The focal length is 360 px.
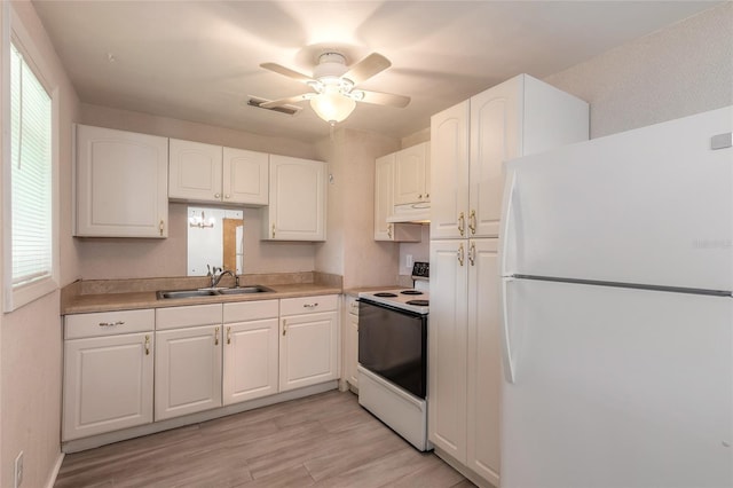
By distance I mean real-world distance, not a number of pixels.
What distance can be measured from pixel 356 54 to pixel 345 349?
95.7 inches

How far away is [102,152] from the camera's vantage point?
2.60 metres

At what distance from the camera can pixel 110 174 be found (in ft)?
8.65

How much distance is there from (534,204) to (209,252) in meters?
2.88

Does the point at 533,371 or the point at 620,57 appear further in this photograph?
the point at 620,57

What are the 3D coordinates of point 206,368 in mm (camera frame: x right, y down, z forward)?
(-1207, 939, 2693)

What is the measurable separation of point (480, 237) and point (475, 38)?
3.45 feet

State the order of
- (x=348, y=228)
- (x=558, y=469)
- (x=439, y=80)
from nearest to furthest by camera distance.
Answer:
(x=558, y=469) → (x=439, y=80) → (x=348, y=228)

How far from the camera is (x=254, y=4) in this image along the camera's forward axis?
1.63 meters

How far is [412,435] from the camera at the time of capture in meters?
2.41

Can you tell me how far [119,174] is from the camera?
267 cm

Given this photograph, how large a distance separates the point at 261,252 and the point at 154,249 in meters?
0.93

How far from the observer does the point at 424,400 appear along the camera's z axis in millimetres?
2332

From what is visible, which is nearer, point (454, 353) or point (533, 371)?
point (533, 371)

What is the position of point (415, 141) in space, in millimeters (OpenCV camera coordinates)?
(477, -1004, 3492)

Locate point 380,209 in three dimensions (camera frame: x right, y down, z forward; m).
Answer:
(0.14, -0.33, 3.41)

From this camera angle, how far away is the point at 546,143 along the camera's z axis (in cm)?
187

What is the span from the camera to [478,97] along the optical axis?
1.99 metres

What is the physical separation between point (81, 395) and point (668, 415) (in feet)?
9.87

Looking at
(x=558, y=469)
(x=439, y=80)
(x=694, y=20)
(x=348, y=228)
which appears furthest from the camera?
(x=348, y=228)

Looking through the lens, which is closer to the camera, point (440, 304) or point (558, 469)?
point (558, 469)

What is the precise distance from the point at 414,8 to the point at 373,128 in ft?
5.67

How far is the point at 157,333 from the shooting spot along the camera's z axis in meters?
2.51
